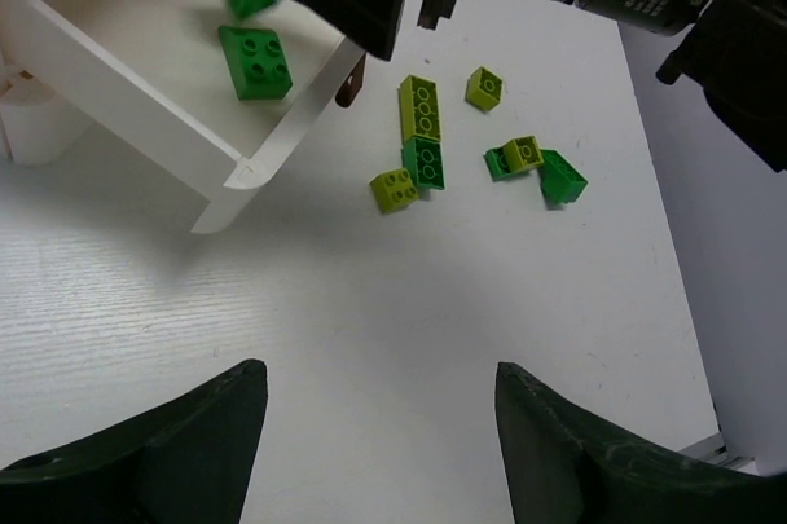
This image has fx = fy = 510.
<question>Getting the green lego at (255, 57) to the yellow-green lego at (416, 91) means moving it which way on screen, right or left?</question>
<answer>right</answer>
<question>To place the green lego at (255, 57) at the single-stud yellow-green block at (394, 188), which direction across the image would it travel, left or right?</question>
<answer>right</answer>
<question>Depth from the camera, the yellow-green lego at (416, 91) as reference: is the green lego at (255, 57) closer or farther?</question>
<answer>closer</answer>
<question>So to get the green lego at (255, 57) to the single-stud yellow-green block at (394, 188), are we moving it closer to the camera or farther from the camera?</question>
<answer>farther</answer>
